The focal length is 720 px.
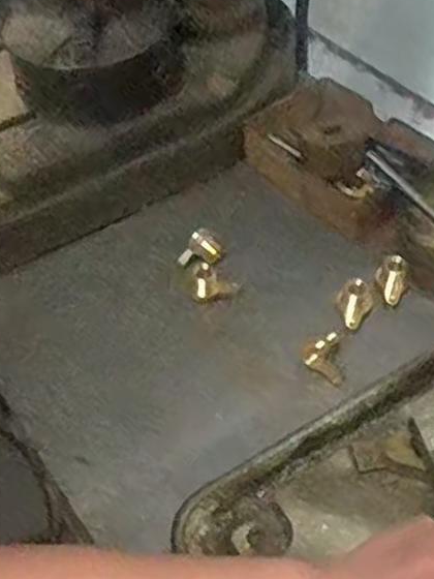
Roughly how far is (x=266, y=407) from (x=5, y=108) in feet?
1.476

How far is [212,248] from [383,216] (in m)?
0.172

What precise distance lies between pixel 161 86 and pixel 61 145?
4.69 inches

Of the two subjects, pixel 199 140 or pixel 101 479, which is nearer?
pixel 101 479

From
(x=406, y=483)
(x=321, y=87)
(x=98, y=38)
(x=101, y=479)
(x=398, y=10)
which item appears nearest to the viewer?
(x=406, y=483)

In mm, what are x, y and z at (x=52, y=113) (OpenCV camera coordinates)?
(-174, -186, 763)

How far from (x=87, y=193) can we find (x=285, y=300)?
0.765ft

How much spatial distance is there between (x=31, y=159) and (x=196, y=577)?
486mm

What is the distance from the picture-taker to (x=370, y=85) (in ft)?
5.564

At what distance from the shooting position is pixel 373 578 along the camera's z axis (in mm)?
339

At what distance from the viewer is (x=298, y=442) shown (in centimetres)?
52.1

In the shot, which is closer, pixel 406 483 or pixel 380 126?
pixel 406 483

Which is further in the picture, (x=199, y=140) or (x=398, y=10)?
(x=398, y=10)

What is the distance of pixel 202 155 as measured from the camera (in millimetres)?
769

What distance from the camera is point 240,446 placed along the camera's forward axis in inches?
23.25

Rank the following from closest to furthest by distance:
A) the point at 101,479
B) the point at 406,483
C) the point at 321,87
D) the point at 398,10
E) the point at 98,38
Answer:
the point at 406,483
the point at 101,479
the point at 98,38
the point at 321,87
the point at 398,10

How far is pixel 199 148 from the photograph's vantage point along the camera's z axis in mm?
768

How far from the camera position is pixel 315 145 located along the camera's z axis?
2.430 feet

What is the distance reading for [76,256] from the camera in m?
0.762

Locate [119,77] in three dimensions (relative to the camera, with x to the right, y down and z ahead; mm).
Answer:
(-97, -212, 720)

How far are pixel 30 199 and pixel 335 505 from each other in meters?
0.427

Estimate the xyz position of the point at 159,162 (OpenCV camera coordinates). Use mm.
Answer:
(-60, -133, 762)

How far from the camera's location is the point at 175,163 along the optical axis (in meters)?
0.767
